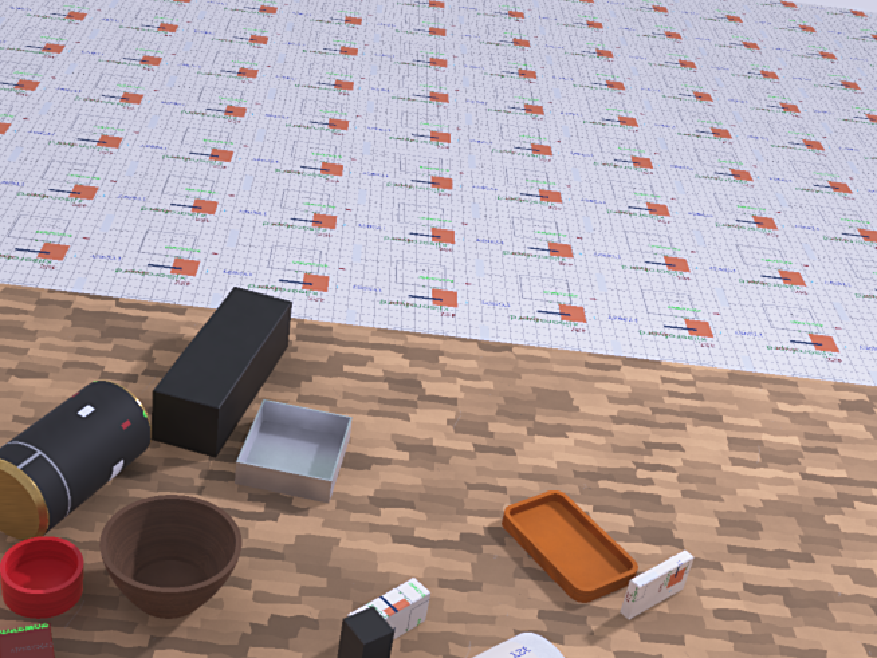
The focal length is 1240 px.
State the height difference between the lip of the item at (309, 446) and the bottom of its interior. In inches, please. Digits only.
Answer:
0.8
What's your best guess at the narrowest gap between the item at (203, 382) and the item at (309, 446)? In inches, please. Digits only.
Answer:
0.6
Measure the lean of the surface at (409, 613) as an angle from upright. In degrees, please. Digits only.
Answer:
1
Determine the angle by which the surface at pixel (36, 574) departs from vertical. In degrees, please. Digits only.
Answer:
90
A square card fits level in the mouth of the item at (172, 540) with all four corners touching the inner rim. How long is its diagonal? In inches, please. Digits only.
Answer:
3.3
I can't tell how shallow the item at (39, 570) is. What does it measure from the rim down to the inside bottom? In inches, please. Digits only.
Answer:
0.7
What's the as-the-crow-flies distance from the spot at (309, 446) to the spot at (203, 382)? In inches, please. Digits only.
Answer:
3.9
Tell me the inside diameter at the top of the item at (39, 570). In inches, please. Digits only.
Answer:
1.8
